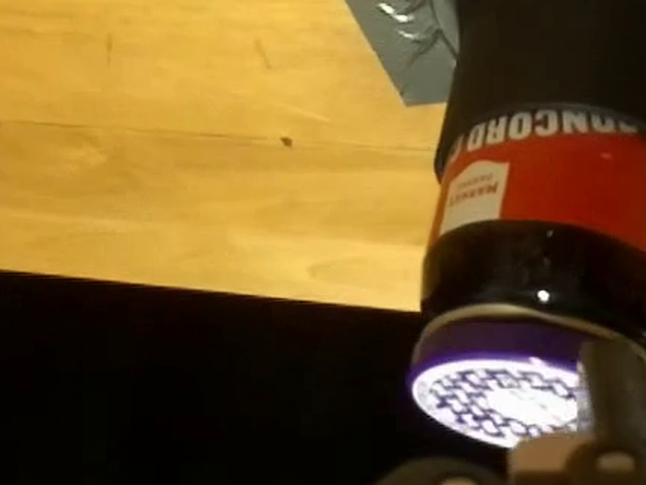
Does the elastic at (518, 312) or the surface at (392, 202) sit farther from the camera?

surface at (392, 202)

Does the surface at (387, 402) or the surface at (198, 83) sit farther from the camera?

surface at (387, 402)

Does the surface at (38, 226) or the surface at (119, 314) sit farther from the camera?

surface at (119, 314)

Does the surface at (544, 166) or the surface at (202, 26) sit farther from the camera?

surface at (202, 26)

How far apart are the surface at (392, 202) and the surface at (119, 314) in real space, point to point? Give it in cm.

48.6

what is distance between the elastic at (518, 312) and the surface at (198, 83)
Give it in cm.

22.0

